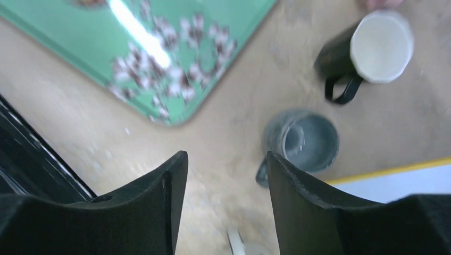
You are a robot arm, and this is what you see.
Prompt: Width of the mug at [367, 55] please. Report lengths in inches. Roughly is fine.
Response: 3 inches

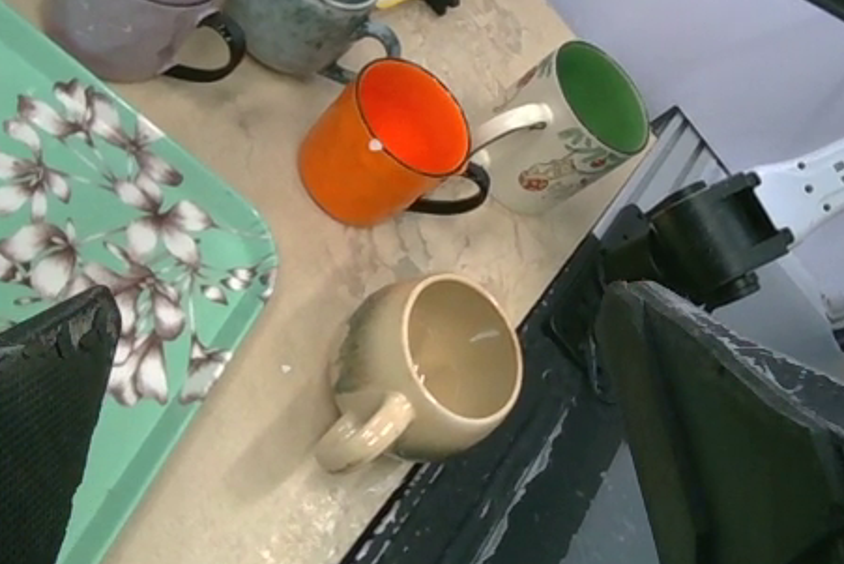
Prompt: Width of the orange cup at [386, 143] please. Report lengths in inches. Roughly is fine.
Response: 5 inches

